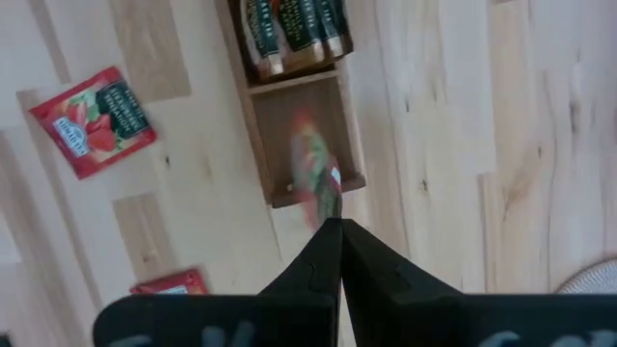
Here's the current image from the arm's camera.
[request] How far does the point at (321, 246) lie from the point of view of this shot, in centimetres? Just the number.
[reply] 8.2
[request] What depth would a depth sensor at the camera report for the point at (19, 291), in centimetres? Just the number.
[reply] 27.6
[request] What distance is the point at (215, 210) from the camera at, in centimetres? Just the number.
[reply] 28.0
